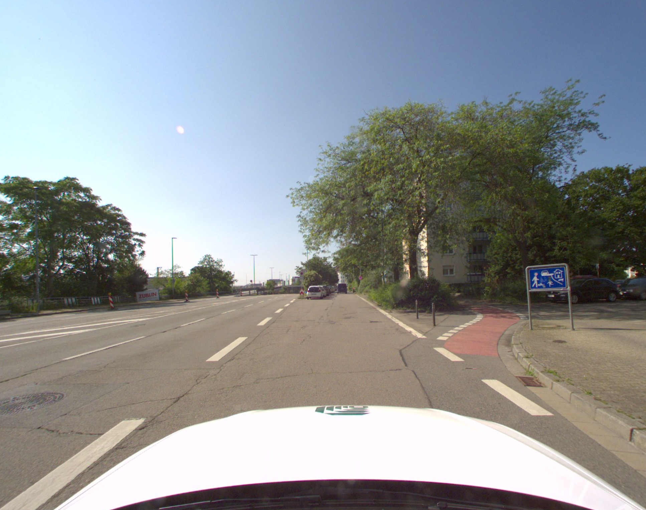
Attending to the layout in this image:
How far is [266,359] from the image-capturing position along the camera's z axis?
6517mm

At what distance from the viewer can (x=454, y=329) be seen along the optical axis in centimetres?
1004

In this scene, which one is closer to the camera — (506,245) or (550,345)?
(550,345)

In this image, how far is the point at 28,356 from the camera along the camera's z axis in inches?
287

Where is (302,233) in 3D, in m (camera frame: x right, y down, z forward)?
(-1.31, -1.37, 22.38)

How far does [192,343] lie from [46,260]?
144ft

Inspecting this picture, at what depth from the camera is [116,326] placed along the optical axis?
12.6 meters

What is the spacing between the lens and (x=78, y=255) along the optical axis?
45.3m

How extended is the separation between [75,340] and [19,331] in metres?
4.92

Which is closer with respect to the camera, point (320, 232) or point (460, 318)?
point (460, 318)

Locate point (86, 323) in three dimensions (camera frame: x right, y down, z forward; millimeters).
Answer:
(-10152, 2954, 14254)

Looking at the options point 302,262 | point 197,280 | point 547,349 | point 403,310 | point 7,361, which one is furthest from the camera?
point 302,262

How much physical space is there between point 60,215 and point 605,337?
40814 millimetres

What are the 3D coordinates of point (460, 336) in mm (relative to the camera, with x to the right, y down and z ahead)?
(3880, 2276, 8775)

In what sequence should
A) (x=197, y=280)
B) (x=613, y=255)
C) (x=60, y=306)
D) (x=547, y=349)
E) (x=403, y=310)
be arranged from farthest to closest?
(x=197, y=280) > (x=60, y=306) > (x=613, y=255) > (x=403, y=310) > (x=547, y=349)

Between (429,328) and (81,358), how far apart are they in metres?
9.18

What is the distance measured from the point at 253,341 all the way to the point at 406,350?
406 centimetres

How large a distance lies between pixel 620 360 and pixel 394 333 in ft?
17.4

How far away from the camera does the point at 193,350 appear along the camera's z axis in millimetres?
7451

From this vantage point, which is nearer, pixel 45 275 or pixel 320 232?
pixel 320 232

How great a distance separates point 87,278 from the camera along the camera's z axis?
41035mm

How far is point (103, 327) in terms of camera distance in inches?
489

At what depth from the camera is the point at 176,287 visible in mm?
56149
